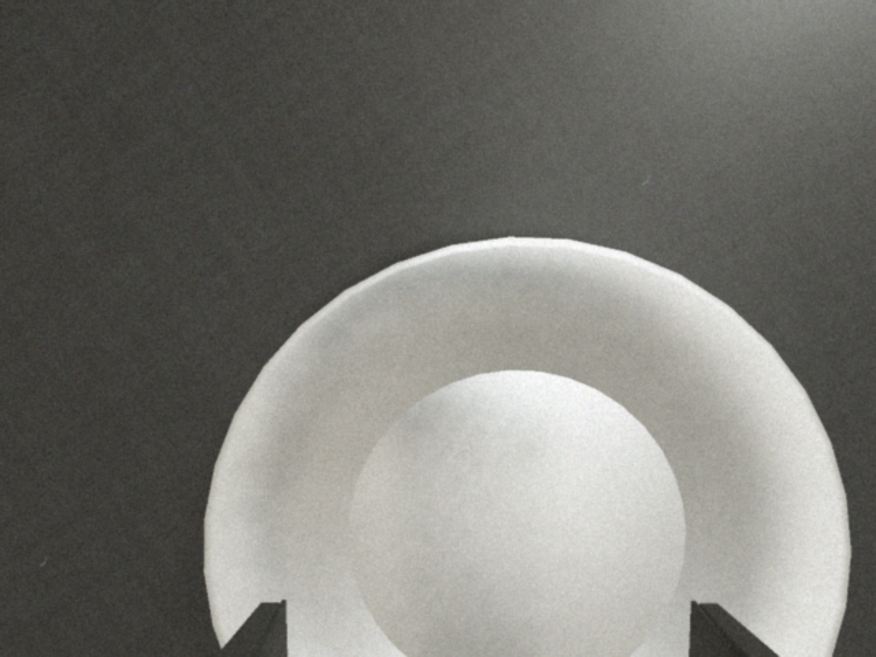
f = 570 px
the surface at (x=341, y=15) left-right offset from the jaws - Left by 48 mm.
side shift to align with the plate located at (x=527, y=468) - Right by 23 mm.
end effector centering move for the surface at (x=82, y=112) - Left by 148 mm / up by 140 mm.
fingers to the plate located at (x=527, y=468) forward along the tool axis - 96 mm.
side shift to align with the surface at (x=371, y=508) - Left by 37 mm.
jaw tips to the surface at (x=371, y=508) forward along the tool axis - 97 mm.
